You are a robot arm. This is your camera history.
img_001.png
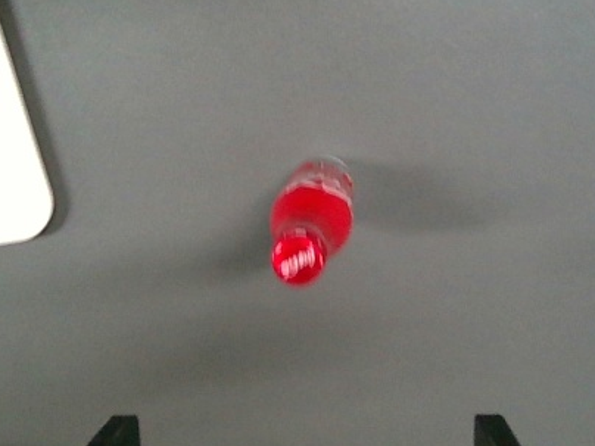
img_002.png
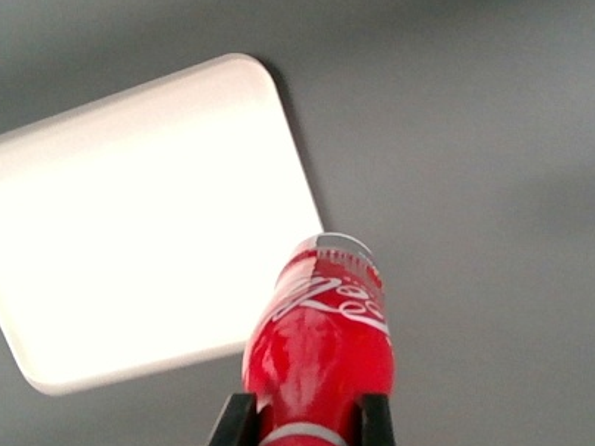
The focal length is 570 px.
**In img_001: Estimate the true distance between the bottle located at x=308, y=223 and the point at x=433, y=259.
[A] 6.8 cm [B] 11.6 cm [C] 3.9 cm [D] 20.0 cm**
[D]

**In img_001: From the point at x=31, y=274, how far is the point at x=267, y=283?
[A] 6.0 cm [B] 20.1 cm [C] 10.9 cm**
[B]

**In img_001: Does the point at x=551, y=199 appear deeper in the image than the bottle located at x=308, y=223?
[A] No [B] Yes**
[B]

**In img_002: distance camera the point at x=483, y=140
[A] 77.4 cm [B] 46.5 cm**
[B]

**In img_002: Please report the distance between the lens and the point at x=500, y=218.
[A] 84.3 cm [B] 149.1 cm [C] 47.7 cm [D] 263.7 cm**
[C]

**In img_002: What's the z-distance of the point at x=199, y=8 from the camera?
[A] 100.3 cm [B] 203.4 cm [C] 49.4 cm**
[C]

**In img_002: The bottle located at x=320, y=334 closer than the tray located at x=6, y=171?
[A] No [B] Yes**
[B]

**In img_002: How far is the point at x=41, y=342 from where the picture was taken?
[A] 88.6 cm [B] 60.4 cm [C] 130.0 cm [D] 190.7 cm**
[B]

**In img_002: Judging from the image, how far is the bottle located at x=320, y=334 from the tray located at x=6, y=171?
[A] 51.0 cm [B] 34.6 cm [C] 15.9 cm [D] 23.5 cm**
[A]

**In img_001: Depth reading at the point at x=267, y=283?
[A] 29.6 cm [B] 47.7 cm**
[B]

